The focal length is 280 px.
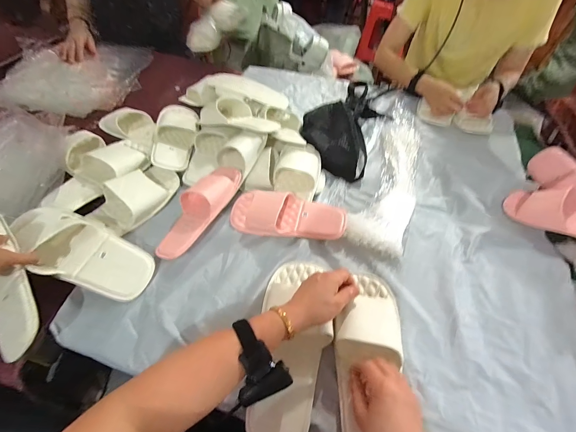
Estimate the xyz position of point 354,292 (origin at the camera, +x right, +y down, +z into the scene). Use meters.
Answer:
(0.104, 0.120, 0.447)

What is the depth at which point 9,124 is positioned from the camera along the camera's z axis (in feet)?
2.287

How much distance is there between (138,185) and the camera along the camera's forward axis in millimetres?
606

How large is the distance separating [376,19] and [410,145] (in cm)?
189.9

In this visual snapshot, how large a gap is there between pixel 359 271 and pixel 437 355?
0.176 m

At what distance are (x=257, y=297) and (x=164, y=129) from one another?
1.608 ft

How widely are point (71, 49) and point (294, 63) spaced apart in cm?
79.0

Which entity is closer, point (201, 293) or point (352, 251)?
point (201, 293)

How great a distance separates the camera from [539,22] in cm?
83.6

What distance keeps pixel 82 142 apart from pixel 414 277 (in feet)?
2.575

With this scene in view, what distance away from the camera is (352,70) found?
1331 millimetres

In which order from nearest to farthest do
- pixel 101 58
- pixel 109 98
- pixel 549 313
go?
pixel 549 313
pixel 109 98
pixel 101 58

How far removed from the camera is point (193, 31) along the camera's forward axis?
0.964 m

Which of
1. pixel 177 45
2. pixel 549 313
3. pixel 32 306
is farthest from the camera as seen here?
pixel 177 45

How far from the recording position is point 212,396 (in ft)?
1.091

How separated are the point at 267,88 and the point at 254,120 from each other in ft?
0.729

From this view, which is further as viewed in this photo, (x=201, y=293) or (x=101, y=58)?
(x=101, y=58)

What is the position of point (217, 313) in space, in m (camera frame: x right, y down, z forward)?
(-0.121, 0.166, 0.488)

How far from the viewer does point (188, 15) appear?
3.826ft

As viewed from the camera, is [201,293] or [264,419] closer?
[264,419]

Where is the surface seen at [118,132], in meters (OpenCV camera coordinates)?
(-0.436, -0.216, 0.735)

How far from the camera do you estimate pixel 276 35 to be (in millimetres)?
1212

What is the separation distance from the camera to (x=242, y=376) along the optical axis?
354 millimetres
